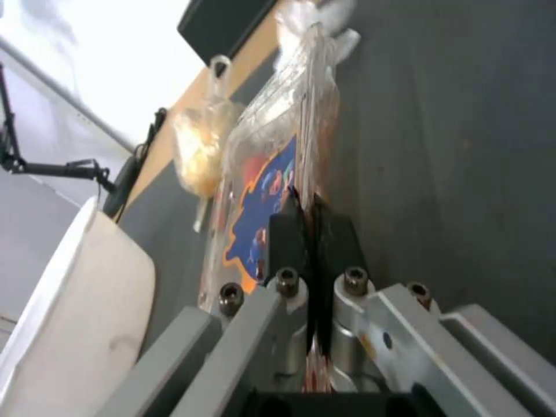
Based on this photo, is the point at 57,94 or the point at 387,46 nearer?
the point at 387,46

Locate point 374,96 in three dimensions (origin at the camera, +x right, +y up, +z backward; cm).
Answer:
(6.7, 5.8, -19.7)

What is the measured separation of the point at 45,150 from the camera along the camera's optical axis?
91.5 cm

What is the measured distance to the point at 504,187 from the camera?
0.117 meters

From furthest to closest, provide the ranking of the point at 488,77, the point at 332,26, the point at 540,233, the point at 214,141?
1. the point at 214,141
2. the point at 332,26
3. the point at 488,77
4. the point at 540,233

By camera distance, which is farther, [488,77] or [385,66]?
[385,66]

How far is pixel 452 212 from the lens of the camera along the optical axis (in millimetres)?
128

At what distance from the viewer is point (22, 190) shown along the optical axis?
3.168 ft

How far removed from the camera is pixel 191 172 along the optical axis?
30.0 centimetres

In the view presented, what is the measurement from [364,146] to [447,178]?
59mm

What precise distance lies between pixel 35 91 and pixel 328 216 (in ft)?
3.266

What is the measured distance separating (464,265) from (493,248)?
0.038 feet

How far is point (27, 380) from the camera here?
218 mm

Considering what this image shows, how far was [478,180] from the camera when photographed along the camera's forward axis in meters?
0.126

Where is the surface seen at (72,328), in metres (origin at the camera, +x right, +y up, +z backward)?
(-0.179, -0.080, -0.242)

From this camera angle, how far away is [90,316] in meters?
0.256

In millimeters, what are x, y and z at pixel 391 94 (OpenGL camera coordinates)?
(75, 56, -186)

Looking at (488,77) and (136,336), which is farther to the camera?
(136,336)

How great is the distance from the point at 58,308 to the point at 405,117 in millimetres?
289

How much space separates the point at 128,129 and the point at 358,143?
0.887m

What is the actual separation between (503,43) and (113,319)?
13.40 inches

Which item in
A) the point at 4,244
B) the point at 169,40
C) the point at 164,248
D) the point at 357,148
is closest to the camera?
the point at 357,148

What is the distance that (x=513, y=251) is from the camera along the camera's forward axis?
106 millimetres
